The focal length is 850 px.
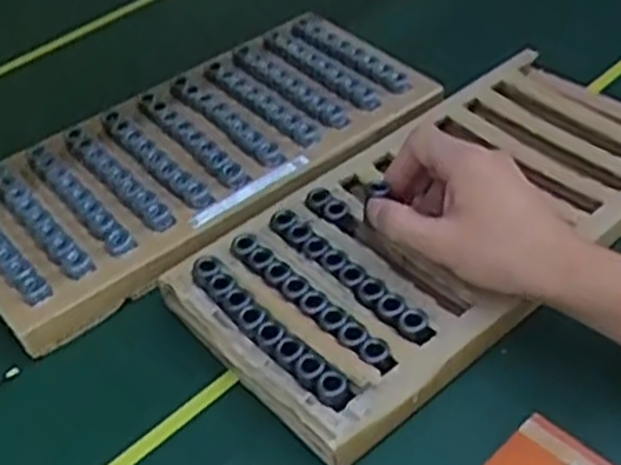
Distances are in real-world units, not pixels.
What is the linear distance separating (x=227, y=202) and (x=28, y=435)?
0.20 meters

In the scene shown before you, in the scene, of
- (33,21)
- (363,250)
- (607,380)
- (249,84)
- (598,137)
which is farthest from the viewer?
(33,21)

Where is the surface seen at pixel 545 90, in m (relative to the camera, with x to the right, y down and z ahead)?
(0.184, -0.111, 0.653)

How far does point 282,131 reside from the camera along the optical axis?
647mm

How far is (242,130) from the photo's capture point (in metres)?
0.65

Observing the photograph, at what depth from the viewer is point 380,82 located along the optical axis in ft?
2.23

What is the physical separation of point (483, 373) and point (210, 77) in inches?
14.09

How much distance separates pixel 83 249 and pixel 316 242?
158 millimetres

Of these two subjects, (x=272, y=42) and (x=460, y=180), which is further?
(x=272, y=42)

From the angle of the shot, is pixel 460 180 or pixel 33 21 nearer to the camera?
pixel 460 180

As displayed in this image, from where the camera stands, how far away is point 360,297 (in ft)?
1.67

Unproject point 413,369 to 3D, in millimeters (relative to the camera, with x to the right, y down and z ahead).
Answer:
(58, 77, 473)

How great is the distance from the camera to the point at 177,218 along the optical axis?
58.7cm

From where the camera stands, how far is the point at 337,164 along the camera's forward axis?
61.3 centimetres

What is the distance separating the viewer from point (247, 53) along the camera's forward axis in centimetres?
72.9

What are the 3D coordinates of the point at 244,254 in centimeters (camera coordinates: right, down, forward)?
(-4.2, 1.4, 54.7)

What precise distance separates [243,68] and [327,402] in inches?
13.65

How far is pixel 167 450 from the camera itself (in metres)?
0.48

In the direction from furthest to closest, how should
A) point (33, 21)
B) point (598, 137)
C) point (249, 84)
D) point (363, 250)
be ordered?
point (33, 21), point (249, 84), point (598, 137), point (363, 250)

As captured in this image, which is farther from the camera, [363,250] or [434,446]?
[363,250]

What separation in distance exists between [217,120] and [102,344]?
0.674ft

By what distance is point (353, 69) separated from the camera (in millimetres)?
693

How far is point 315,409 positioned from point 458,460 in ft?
0.28
